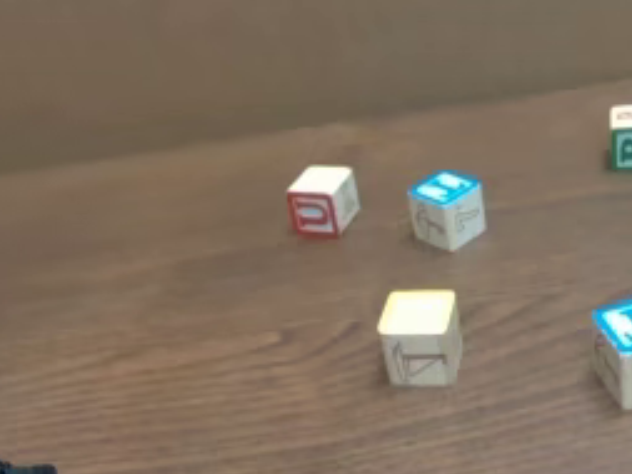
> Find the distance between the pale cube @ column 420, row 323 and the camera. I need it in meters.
0.340
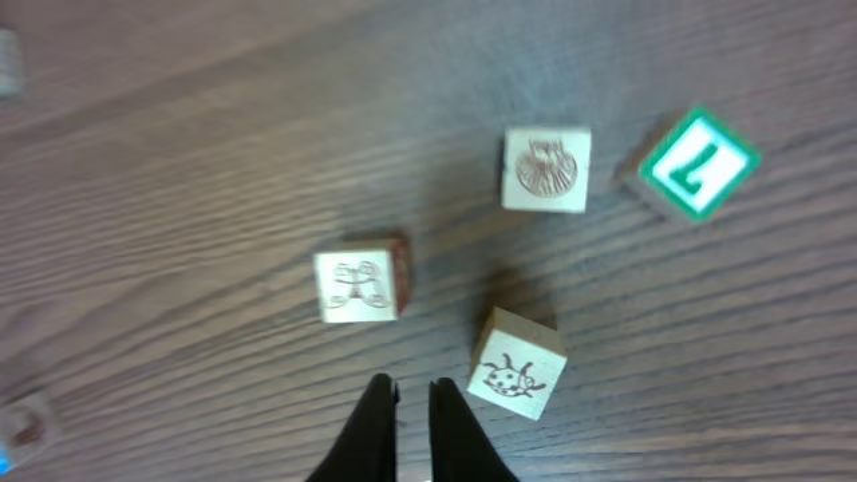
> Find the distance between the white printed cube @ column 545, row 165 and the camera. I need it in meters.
0.156
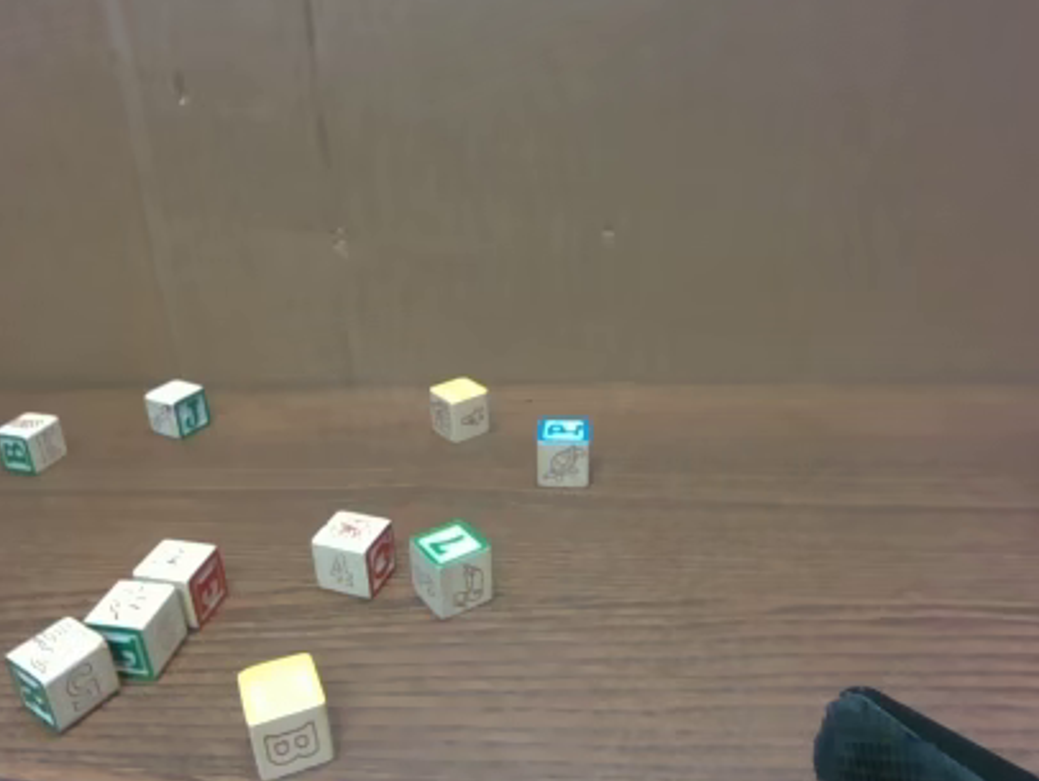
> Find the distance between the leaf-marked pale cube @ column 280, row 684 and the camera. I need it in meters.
0.319
